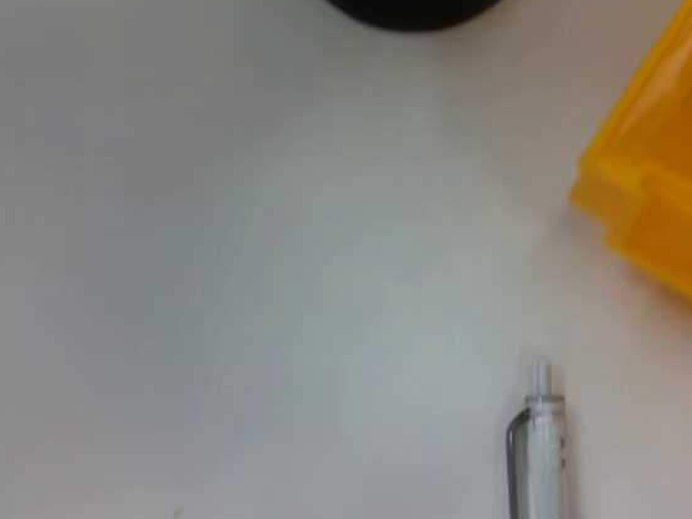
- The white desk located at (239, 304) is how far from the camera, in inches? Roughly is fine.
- around 9 in
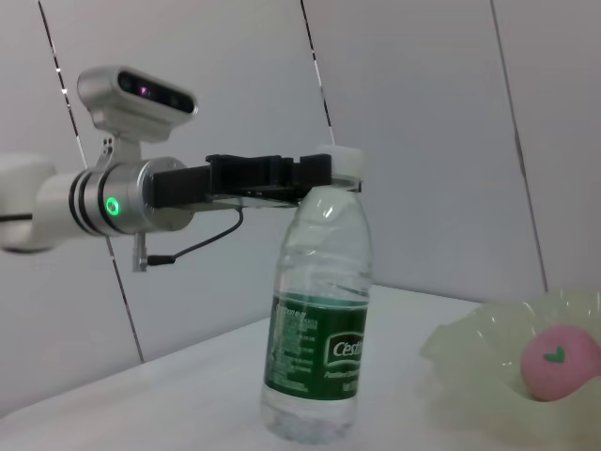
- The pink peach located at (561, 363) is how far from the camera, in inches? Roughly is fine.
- around 18 in
